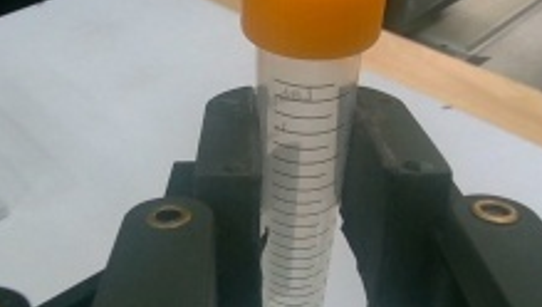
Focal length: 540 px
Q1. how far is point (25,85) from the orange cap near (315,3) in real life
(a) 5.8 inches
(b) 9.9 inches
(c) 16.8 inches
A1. c

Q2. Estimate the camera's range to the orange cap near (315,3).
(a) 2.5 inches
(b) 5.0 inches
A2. a

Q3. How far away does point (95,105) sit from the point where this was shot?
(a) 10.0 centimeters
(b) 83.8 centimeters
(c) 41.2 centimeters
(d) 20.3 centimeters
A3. c

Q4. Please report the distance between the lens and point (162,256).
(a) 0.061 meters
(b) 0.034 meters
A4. a

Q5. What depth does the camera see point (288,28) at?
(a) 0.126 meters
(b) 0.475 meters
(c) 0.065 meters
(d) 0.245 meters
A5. c

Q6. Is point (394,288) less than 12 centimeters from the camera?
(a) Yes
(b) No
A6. a

